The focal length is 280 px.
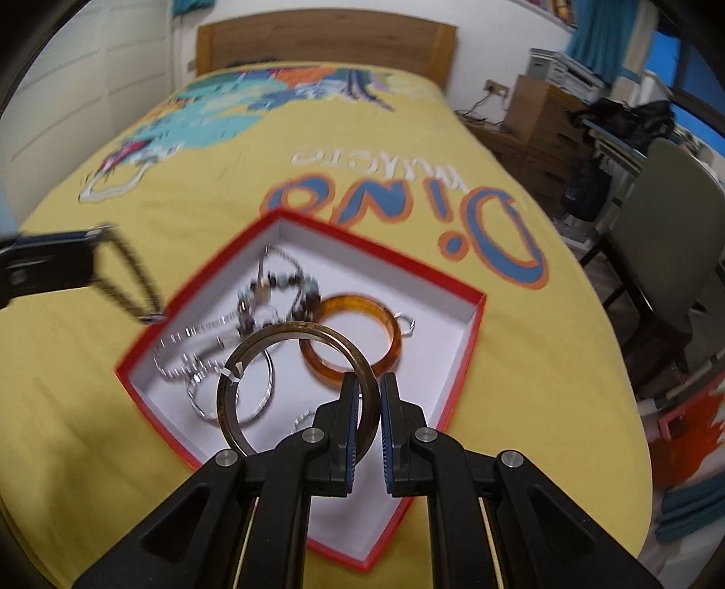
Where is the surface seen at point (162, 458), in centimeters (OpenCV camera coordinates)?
(-14.2, 10.3, 13.2)

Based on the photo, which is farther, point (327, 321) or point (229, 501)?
point (327, 321)

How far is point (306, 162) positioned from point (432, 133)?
1.370 ft

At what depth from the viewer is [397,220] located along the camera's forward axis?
0.297 m

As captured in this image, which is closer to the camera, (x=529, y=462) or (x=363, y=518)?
(x=529, y=462)

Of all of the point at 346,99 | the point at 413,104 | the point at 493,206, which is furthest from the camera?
the point at 413,104

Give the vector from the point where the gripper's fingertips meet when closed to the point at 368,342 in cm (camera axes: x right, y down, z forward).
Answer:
(-0.2, -1.1, 8.1)

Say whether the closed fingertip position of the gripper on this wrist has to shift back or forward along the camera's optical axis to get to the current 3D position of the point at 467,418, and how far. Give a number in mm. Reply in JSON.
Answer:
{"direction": "forward", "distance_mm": 50}

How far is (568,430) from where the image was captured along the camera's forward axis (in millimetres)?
177

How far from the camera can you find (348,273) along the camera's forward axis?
0.815 feet

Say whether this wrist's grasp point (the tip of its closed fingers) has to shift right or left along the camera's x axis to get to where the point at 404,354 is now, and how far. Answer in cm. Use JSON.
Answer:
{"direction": "right", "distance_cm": 2.6}

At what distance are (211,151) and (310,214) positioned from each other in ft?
1.015

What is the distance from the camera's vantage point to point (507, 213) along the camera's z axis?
0.366 m

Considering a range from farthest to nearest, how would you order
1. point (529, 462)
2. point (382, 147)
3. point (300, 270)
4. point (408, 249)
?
1. point (382, 147)
2. point (408, 249)
3. point (300, 270)
4. point (529, 462)

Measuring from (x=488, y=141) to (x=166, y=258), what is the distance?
5.111 ft

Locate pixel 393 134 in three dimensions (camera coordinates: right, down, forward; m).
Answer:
(0.056, -0.388, 0.534)

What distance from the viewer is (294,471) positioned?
0.063 m

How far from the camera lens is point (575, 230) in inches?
53.63

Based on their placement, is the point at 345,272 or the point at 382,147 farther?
the point at 382,147

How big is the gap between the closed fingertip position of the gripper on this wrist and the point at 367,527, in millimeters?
97

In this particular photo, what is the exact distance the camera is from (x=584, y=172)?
1011 millimetres

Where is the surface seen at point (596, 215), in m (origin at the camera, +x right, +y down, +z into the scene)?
(1.325, -0.544, 1.151)

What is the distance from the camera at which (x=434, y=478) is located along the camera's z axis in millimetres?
65

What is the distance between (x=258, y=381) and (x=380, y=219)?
0.209 meters

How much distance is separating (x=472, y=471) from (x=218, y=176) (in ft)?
1.425

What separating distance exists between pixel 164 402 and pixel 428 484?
0.635 ft

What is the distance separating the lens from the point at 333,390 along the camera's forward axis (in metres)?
0.186
